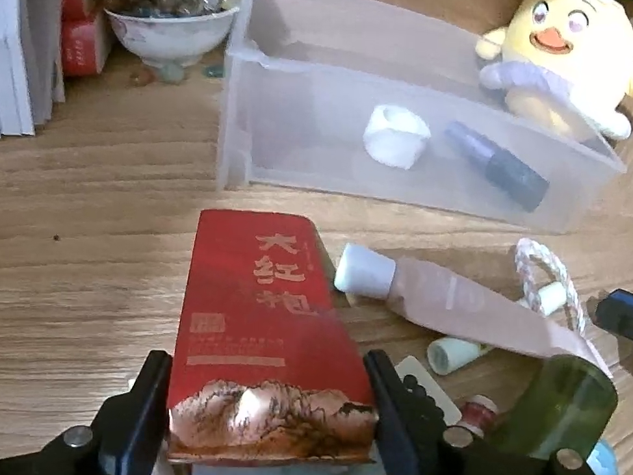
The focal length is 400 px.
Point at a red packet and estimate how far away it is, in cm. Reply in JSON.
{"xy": [270, 382], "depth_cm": 9.6}
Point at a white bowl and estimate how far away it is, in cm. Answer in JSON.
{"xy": [158, 41], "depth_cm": 24.3}
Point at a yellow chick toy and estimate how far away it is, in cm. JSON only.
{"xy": [567, 51], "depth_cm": 25.2}
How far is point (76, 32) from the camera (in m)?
0.216
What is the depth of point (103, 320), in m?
0.151
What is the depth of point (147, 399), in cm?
8.9
